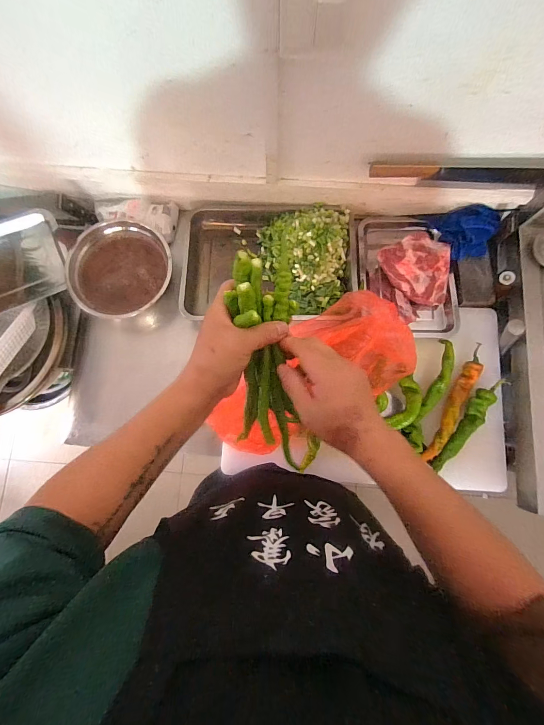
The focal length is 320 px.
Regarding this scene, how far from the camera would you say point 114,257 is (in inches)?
29.36

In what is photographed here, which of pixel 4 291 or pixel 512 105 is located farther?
pixel 4 291

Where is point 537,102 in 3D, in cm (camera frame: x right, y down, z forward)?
(40.9, -39.9, 49.2)

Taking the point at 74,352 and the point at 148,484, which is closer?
the point at 148,484

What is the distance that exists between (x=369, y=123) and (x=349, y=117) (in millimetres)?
37

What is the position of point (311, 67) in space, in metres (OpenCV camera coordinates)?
(0.056, -0.422, 0.457)

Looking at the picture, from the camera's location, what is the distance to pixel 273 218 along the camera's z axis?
768 mm

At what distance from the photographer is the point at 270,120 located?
54.8 cm

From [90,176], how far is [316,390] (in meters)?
0.723

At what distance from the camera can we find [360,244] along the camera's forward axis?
2.515ft

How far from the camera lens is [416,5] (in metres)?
0.390

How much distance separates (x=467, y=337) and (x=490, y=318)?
61mm

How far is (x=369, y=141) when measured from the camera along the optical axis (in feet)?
1.911

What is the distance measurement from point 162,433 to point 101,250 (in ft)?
1.928

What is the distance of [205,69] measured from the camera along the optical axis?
0.474 m

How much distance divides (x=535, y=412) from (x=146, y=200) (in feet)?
3.174

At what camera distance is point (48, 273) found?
0.854m

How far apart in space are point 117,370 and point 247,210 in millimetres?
507

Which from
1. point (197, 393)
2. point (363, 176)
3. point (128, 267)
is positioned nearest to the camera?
point (197, 393)

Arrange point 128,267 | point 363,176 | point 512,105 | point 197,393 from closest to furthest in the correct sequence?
point 197,393 → point 512,105 → point 363,176 → point 128,267

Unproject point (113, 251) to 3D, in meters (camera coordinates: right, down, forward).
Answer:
(-0.368, -0.259, 0.744)

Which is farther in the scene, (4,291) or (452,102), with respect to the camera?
(4,291)

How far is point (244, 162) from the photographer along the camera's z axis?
64.5 centimetres
